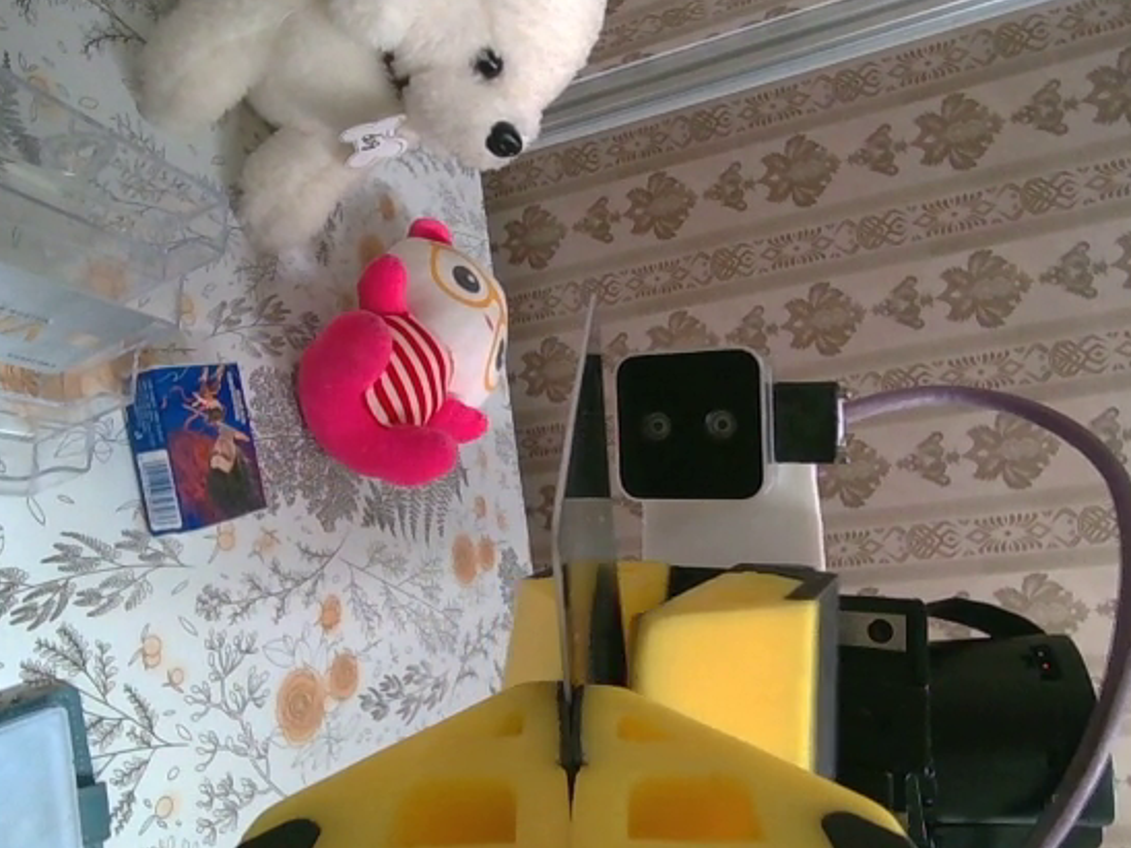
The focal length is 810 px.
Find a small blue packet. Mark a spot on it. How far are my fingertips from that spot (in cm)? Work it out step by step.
Where the fingertips would meet: pixel (569, 726), depth ≈ 9.4 cm
Small blue packet: pixel (186, 419), depth ≈ 35.8 cm
Forward = object depth - fingertip depth = 35.8 - 9.4 = 26.4 cm
Right of the fingertips ≈ -16.6 cm
Down from the fingertips ≈ -4.0 cm
Distance = √(forward² + right² + down²) = √(26.4² + (-16.6)² + (-4.0)²) = 31.4 cm
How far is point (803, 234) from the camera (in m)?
0.745
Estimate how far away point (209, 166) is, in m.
0.429
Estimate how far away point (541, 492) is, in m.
0.834
